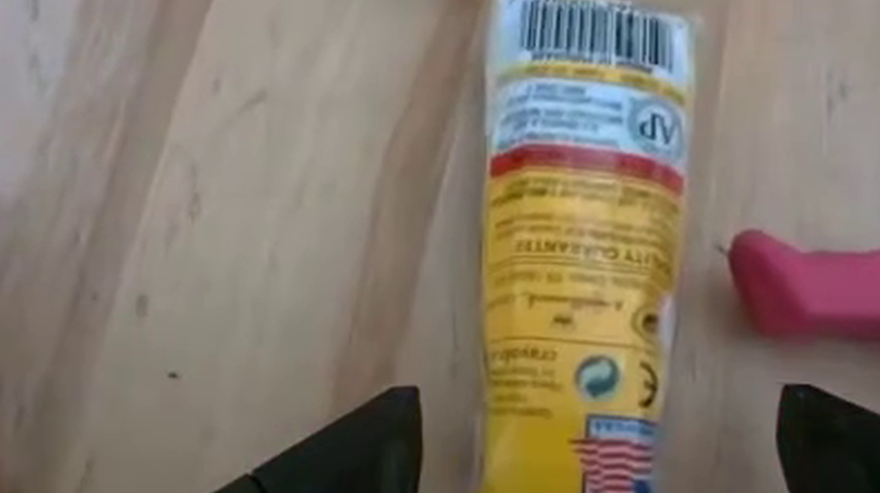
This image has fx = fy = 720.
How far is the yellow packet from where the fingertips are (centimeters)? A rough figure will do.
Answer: From the fingertips, the distance to the yellow packet comes to 2 centimetres.
